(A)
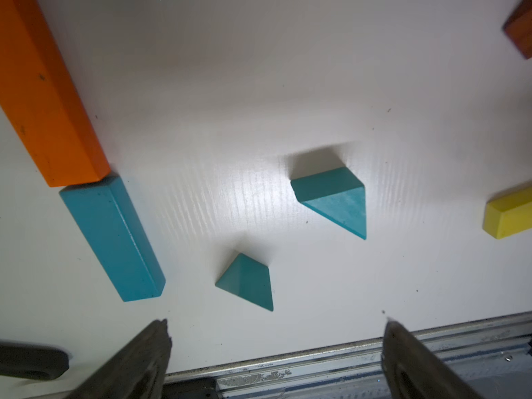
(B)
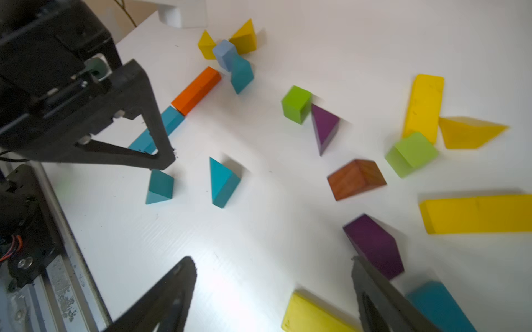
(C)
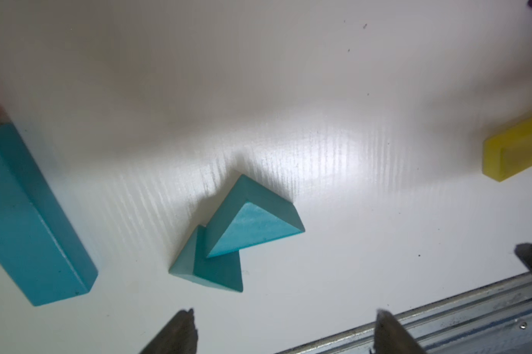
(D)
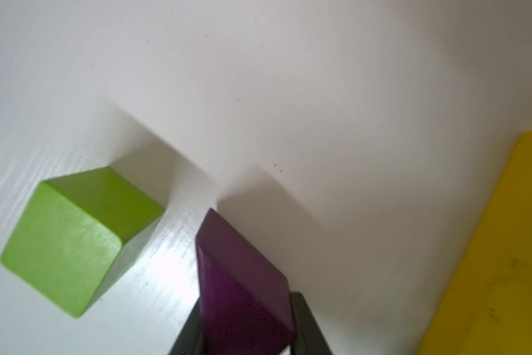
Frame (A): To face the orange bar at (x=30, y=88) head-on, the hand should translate 0.115 metres left and 0.085 metres up.
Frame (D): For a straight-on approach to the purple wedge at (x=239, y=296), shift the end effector 0.003 metres left and 0.023 metres up.
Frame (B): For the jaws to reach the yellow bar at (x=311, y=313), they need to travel 0.036 metres right, 0.101 metres down and 0.031 metres forward.
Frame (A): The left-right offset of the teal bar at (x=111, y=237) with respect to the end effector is 0.106 metres left.
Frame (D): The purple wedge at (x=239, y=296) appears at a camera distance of 0.074 metres.
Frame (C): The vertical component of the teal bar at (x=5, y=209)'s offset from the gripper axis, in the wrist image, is 0.024 metres up.
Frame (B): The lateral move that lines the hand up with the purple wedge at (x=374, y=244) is 0.093 metres right.
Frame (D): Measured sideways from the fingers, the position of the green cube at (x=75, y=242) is 0.052 metres left.
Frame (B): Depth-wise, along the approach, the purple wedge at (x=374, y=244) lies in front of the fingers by 0.058 metres.
